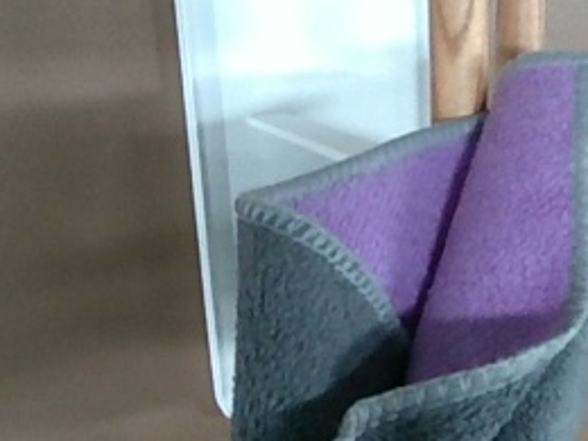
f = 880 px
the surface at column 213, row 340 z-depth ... 0.353 meters.
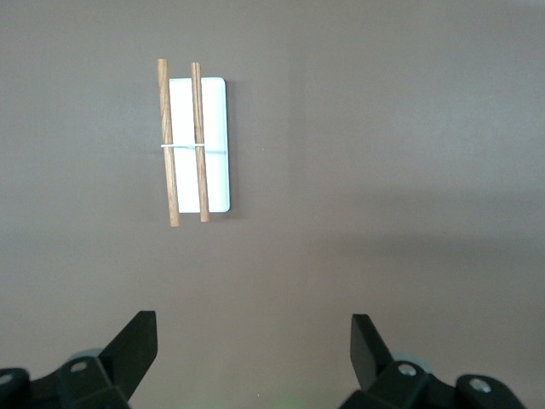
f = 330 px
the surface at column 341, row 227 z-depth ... 0.620 meters.
